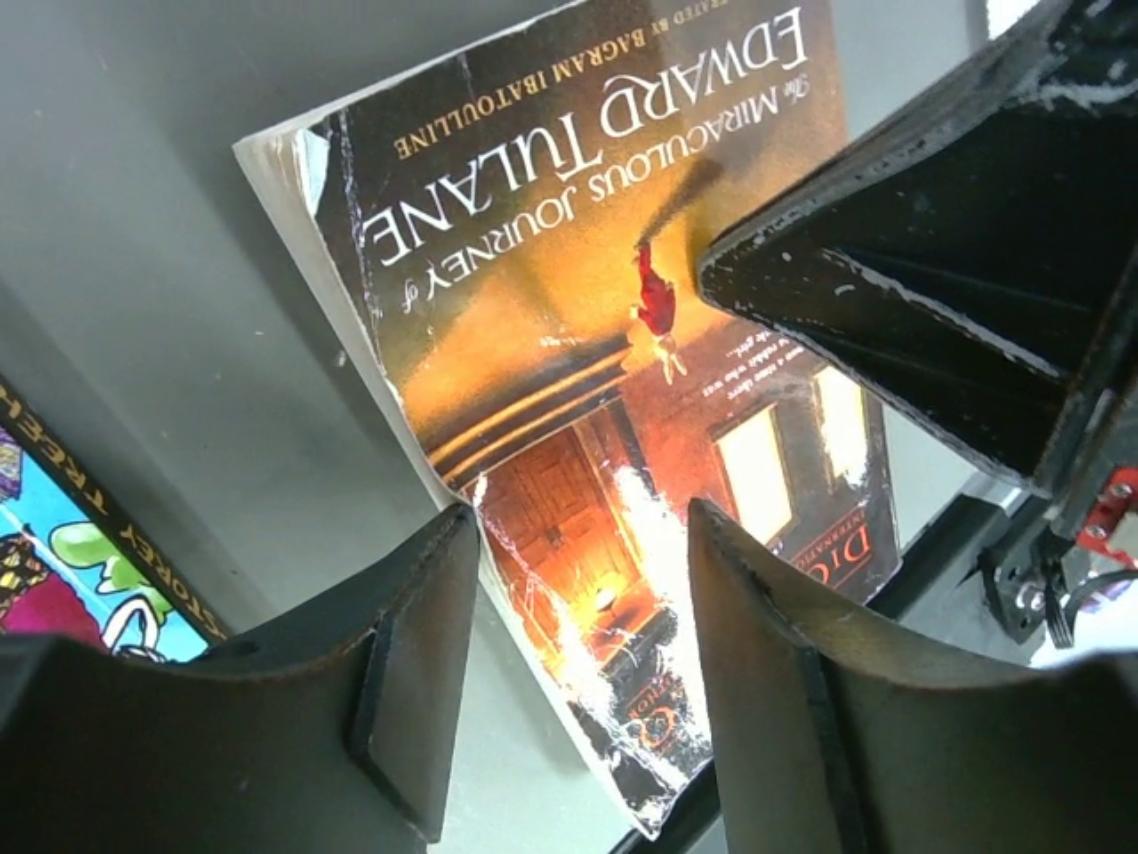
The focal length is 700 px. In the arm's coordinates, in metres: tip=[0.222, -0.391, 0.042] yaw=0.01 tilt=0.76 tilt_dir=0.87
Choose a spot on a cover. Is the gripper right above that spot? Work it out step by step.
Cover: pixel (516, 203)
Where the gripper would land: (562, 503)
Error right in the picture ~ -0.008 m
Error up in the picture ~ 0.064 m
Picture right, in the arm's axes = (cos(yaw), sin(yaw)) = (cos(0.01), sin(0.01)) = (1.000, 0.010)
Picture up, in the arm's axes = (-sin(yaw), cos(yaw)) = (-0.010, 1.000)
Move = error right * picture right + error up * picture up = -0.008 * (1.000, 0.010) + 0.064 * (-0.010, 1.000) = (-0.009, 0.064) m
Target = tip + move = (0.222, -0.391) + (-0.009, 0.064) = (0.213, -0.327) m
Distance to move = sqrt((-0.009)**2 + 0.064**2) = 0.065 m
Lined up (within 0.02 m)? 0.065 >= 0.02, so no
